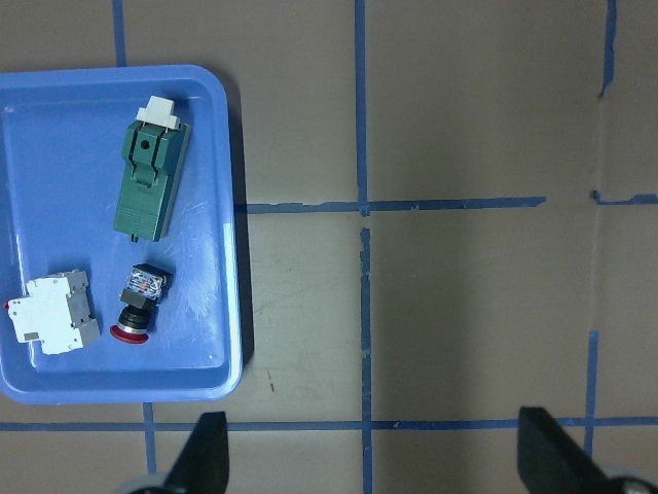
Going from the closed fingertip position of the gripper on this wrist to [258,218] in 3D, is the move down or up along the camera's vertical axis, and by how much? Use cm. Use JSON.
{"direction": "up", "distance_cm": 8.9}

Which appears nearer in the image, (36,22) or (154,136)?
(154,136)

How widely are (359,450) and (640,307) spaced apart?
0.34m

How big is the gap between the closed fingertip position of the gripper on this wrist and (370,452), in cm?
40.4

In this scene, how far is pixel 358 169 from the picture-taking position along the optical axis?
0.49 meters

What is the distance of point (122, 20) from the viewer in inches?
18.63

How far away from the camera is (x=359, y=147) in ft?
1.59

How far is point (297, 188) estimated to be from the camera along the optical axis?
0.49 meters

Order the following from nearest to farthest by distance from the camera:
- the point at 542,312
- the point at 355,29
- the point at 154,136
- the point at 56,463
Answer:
the point at 154,136
the point at 355,29
the point at 542,312
the point at 56,463

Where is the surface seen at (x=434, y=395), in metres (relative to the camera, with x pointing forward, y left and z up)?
(0.516, -0.111, -0.159)

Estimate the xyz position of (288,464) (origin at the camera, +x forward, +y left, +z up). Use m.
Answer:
(0.530, 0.048, -0.240)

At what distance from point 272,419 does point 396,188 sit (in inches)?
11.15

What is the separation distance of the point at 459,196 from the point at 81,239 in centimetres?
39.6

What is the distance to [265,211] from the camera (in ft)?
1.62

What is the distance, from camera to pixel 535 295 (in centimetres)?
50.0

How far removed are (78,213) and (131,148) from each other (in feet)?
0.36

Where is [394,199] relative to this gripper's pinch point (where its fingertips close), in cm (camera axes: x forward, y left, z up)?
(33.0, -5.2, 10.9)

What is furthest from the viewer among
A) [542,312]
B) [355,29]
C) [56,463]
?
[56,463]

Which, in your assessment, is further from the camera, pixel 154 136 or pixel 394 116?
pixel 394 116

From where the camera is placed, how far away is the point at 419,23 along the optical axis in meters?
0.47

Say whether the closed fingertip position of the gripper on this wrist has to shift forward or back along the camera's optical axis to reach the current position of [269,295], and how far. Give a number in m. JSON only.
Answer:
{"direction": "forward", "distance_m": 0.345}

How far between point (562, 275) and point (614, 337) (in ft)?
0.29

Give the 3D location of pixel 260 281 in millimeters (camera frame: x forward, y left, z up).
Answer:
(504, 75, -34)

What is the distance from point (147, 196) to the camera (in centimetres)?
46.3

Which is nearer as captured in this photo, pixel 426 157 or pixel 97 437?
pixel 426 157

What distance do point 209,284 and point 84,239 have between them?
0.455ft

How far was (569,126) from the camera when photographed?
47.7 cm
